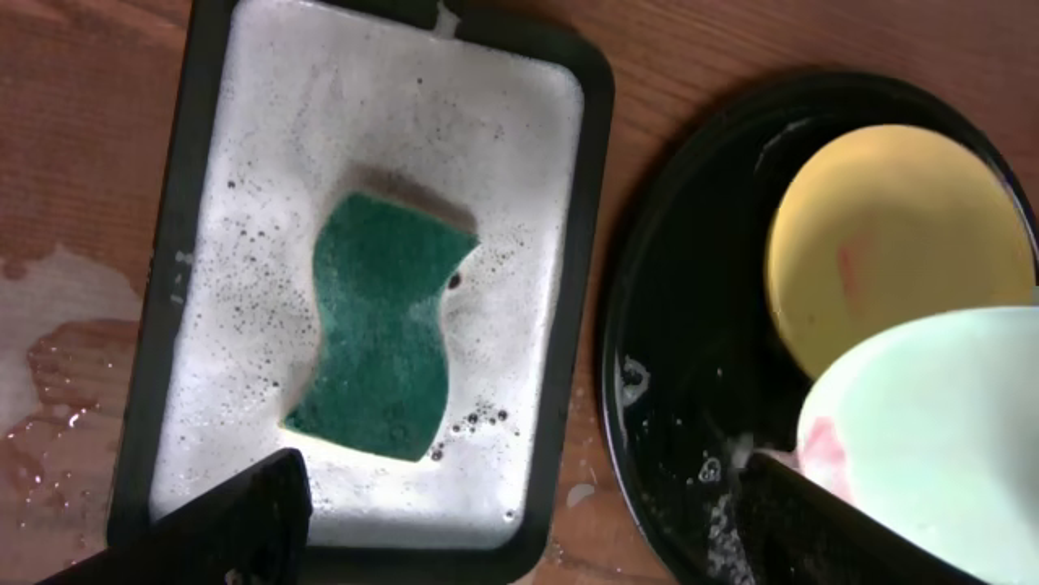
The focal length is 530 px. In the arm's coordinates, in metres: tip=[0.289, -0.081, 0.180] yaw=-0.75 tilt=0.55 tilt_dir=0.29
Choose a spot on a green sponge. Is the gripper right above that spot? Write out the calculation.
Green sponge: pixel (382, 325)
Where the gripper would land: (420, 366)
Error right in the image ≈ -0.018 m
Error up in the image ≈ 0.019 m
Image right, in the arm's axes = (cos(yaw), sin(yaw)) = (cos(-0.75), sin(-0.75)) = (0.732, -0.682)
Image up, in the arm's axes = (-sin(yaw), cos(yaw)) = (0.682, 0.732)
Move = error right × image right + error up × image up = -0.018 × (0.732, -0.682) + 0.019 × (0.682, 0.732) = (0.000, 0.026) m
New position = tip + move = (0.289, -0.081) + (0.000, 0.026) = (0.289, -0.055) m
Length of the move = √(0.000² + 0.026²) = 0.026 m
Lined up (within 0.02 m)? 0.026 ≥ 0.02, so no
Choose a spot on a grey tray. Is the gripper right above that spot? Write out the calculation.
Grey tray: pixel (536, 147)
Where the gripper would land: (420, 366)
Error right in the image ≈ 0.061 m
Error up in the image ≈ 0.113 m
Image right, in the arm's axes = (cos(yaw), sin(yaw)) = (cos(-0.75), sin(-0.75)) = (0.732, -0.682)
Image up, in the arm's axes = (-sin(yaw), cos(yaw)) = (0.682, 0.732)
Move = error right × image right + error up × image up = 0.061 × (0.732, -0.682) + 0.113 × (0.682, 0.732) = (0.122, 0.041) m
New position = tip + move = (0.289, -0.081) + (0.122, 0.041) = (0.411, -0.040) m
Length of the move = √(0.122² + 0.041²) = 0.129 m
Lined up (within 0.02 m)? 0.129 ≥ 0.02, so no
